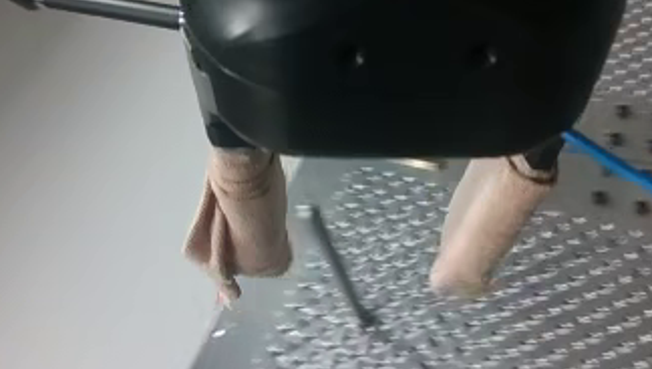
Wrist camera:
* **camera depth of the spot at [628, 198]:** 47 centimetres
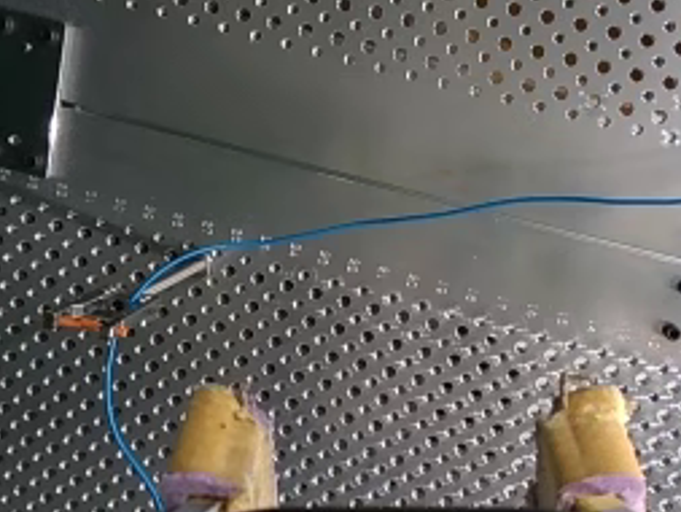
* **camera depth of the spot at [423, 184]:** 51 centimetres
